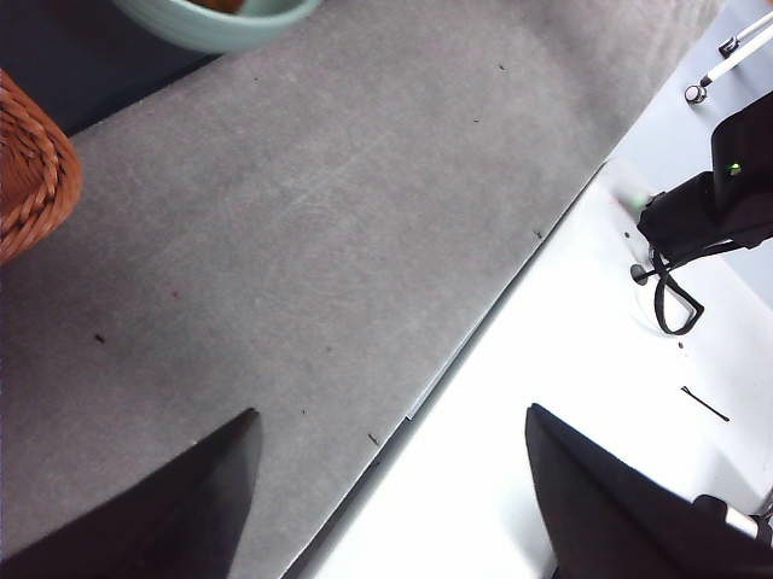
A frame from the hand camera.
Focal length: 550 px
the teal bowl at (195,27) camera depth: 0.262 m
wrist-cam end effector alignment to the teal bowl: left by 0.096 m, up by 0.097 m
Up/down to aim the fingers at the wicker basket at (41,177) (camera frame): up
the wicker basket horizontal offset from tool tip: left by 0.152 m
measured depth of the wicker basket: 0.235 m
